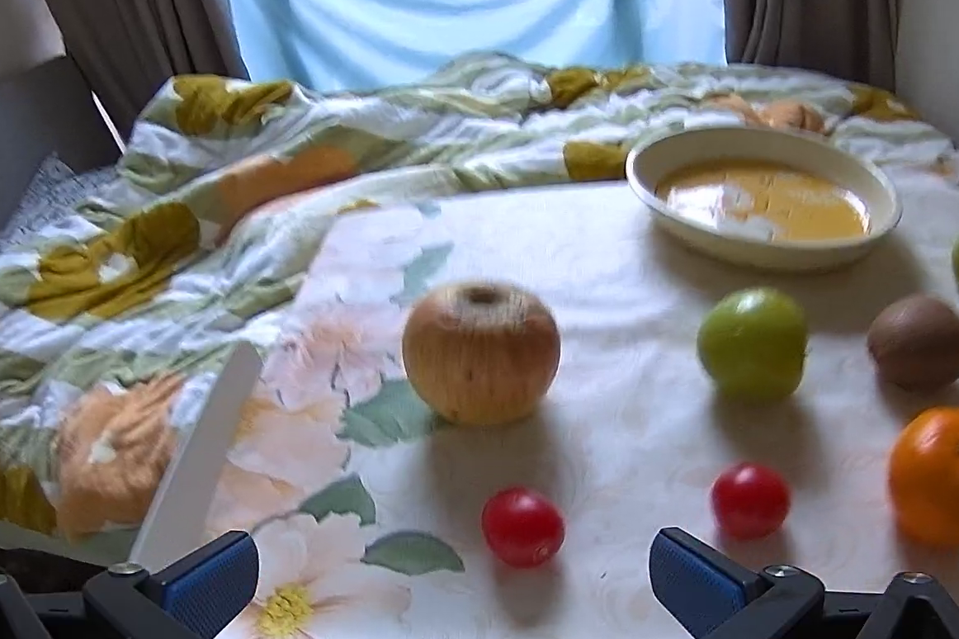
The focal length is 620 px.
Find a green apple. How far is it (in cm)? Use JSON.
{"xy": [754, 335], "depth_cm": 24.5}
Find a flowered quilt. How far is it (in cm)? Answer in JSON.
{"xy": [49, 390], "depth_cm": 71.8}
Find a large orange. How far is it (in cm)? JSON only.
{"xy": [947, 476], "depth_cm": 17.5}
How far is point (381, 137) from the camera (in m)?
0.95
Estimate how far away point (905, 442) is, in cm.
19.8
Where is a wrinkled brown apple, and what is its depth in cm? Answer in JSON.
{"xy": [479, 343], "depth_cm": 25.2}
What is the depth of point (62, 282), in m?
0.81
